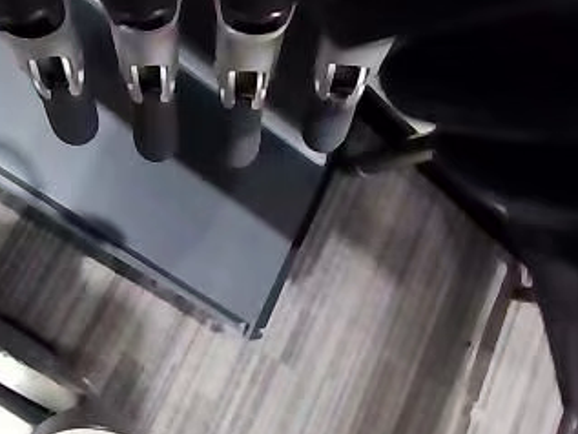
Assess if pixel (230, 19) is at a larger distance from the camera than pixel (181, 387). No
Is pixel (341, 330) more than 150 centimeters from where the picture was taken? No
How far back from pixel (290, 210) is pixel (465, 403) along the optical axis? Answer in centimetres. 31.8 centimeters
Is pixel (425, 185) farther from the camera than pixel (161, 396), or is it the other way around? Pixel (425, 185)
